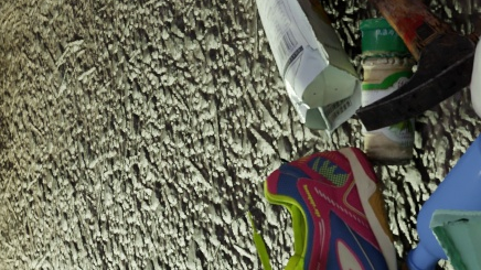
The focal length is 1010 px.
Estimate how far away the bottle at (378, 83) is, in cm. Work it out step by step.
Edges: (386, 20), (388, 164)
Real span ≈ 10.7 cm
Apparent span = √((388 − 386)² + (164 − 20)²) = 144 px
Distance = focal length × real span ÷ apparent span = 1010 × 10.7 ÷ 144 = 75.0 cm
